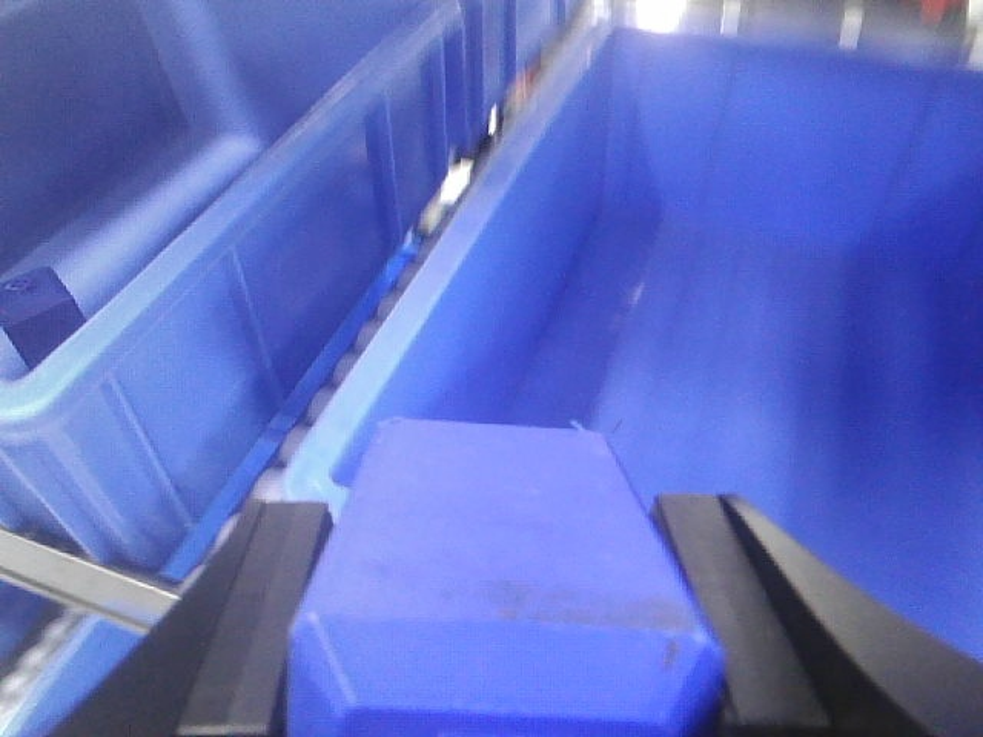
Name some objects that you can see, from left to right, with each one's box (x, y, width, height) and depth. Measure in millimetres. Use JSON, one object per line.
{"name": "blue plastic bin", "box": [0, 0, 464, 568], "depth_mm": 737}
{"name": "dark blue block", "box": [0, 267, 84, 101], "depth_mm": 509}
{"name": "blue plastic bin", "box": [286, 29, 697, 630], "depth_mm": 608}

